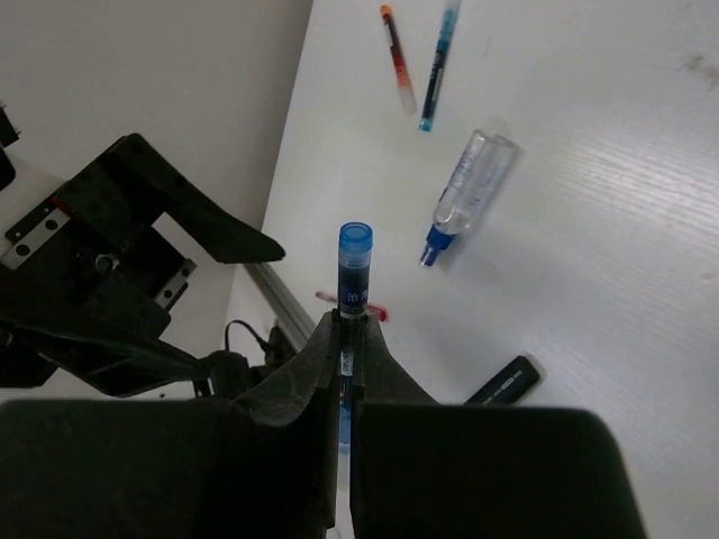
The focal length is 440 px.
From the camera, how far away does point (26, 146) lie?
1.925 ft

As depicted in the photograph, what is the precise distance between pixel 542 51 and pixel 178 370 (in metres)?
0.342

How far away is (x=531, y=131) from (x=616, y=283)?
135 millimetres

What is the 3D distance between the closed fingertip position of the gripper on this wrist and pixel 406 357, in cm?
32.5

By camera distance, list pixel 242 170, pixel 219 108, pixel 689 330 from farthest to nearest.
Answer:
pixel 242 170 > pixel 219 108 > pixel 689 330

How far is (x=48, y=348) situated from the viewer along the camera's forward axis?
0.774 ft

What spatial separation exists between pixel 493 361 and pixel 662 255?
0.153 m

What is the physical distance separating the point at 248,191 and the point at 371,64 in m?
0.354

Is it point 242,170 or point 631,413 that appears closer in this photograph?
point 631,413

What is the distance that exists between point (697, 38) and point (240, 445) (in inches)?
13.27

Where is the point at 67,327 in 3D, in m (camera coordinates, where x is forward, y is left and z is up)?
(0.220, 0.152, -0.031)

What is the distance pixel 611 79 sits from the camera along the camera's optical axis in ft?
0.978

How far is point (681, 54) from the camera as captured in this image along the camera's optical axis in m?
0.265

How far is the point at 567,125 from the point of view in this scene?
0.323 meters

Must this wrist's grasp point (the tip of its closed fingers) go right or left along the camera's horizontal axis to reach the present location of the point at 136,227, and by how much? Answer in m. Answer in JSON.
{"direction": "left", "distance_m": 0.144}

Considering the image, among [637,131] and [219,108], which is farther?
[219,108]

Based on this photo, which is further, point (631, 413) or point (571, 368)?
point (571, 368)

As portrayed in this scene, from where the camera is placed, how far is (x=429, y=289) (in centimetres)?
43.5

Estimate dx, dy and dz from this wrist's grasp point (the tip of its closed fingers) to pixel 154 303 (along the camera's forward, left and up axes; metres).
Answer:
(0.136, 0.134, -0.005)

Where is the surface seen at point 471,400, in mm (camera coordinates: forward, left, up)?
(381, -88, -116)

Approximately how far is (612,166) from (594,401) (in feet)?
0.530

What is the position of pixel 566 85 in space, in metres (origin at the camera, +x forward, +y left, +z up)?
(0.324, -0.146, 0.134)

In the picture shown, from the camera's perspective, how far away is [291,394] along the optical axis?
0.080 metres

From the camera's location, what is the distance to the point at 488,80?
1.254 ft

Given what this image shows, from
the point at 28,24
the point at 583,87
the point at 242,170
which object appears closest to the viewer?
the point at 583,87

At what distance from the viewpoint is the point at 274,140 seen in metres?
0.760

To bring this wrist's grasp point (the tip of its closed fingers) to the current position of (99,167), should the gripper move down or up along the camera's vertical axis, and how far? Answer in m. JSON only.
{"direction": "up", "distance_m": 0.079}
